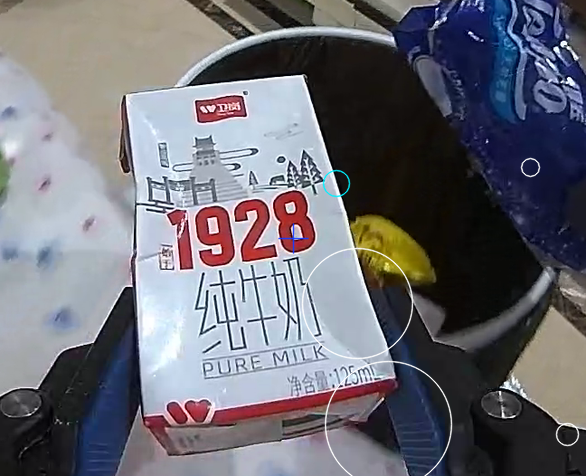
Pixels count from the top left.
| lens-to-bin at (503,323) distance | 207 mm |
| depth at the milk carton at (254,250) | 107 mm |
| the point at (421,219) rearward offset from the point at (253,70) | 52 mm |
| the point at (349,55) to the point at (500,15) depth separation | 160 mm |
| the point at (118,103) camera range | 978 mm |
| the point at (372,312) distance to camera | 101 mm |
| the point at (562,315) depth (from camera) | 851 mm |
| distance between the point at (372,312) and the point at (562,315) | 876 mm |
